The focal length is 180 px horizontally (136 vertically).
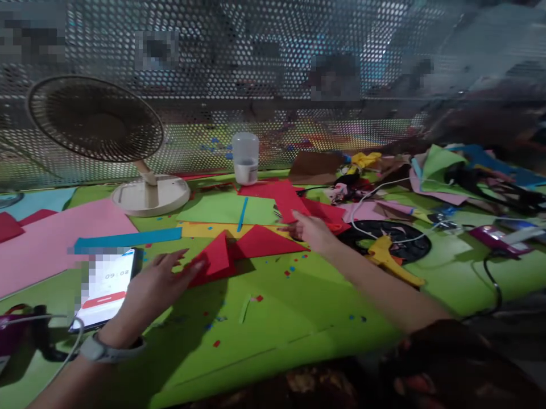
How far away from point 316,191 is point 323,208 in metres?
0.101

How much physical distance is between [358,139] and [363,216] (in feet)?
2.025

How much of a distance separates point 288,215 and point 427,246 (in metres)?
0.353

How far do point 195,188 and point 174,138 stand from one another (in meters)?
0.471

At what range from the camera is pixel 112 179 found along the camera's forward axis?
0.540m

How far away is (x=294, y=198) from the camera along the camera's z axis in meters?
0.489

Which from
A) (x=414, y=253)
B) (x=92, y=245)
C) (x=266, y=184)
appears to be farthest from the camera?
(x=266, y=184)

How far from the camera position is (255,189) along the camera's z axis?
552 millimetres

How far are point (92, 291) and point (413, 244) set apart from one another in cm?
67.9

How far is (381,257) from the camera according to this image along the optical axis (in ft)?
1.231

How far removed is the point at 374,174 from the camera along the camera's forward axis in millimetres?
684

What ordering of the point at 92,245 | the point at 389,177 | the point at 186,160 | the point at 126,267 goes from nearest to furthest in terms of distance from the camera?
1. the point at 126,267
2. the point at 92,245
3. the point at 389,177
4. the point at 186,160

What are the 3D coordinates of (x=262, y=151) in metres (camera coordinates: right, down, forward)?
(-0.044, -0.297, 0.762)

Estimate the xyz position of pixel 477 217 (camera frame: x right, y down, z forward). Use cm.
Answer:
(60.2, 5.0, 54.2)

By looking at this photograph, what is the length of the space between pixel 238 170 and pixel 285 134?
0.537m

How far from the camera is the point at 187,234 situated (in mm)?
427

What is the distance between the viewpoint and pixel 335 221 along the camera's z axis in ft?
1.533

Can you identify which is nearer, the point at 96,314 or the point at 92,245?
the point at 96,314

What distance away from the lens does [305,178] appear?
2.057 ft

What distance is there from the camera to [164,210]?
453 mm

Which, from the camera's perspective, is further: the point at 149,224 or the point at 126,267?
the point at 149,224

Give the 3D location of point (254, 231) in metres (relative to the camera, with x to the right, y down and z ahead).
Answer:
(-0.045, 0.086, 0.437)
